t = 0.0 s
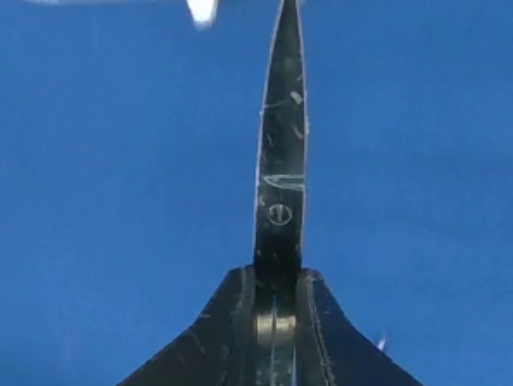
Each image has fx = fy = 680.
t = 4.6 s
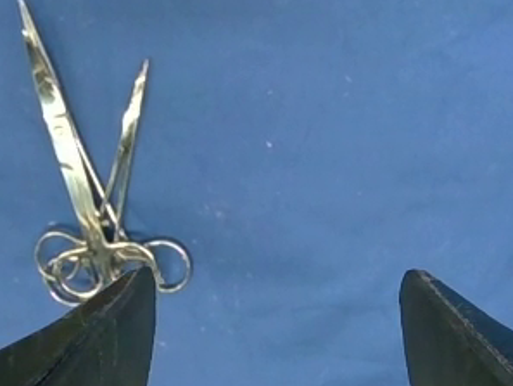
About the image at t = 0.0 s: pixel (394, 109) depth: 23.2 cm
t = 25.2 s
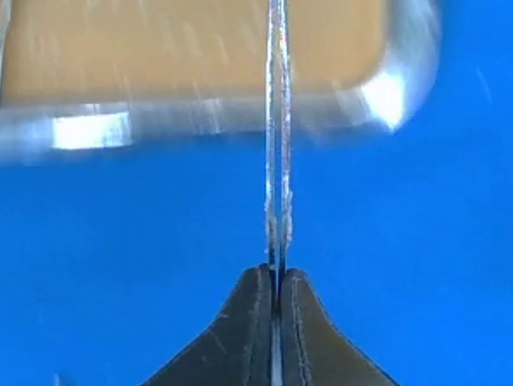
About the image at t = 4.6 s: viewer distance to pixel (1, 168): 33.7 cm
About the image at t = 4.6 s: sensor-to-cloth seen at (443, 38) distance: 30.1 cm
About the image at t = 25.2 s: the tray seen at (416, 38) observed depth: 24.5 cm
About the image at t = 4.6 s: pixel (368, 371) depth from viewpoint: 36.5 cm
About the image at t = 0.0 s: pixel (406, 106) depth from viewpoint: 23.1 cm
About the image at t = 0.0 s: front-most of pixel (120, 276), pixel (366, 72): pixel (366, 72)
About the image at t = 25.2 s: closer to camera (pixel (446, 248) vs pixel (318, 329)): pixel (318, 329)
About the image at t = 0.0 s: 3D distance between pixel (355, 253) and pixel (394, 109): 5.8 cm
